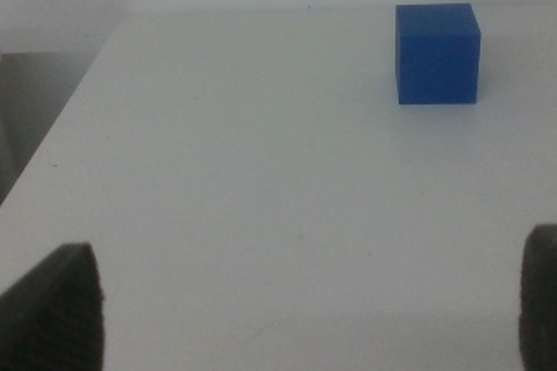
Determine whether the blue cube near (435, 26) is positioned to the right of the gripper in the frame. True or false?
True.
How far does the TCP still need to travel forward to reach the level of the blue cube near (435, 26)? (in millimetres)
The forward distance from the fingertips along the gripper's axis to the blue cube near (435, 26) is 343 millimetres.
